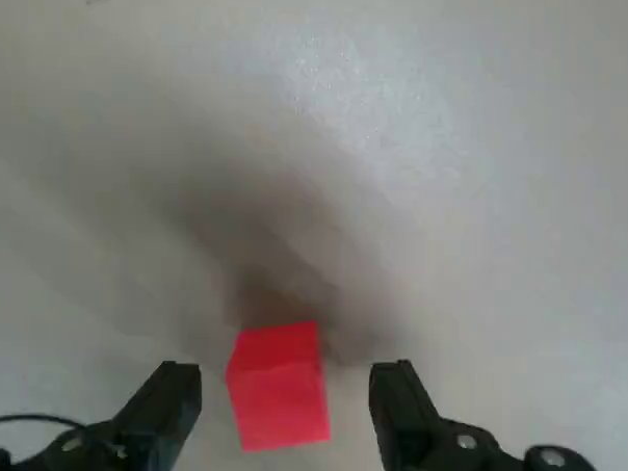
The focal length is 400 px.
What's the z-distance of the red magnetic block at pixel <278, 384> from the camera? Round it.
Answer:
about 14cm
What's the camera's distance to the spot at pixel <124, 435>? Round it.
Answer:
about 9cm
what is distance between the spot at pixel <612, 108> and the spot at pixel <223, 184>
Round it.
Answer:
about 16cm
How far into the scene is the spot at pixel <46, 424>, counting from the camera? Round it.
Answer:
about 18cm
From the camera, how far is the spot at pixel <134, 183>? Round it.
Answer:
about 16cm
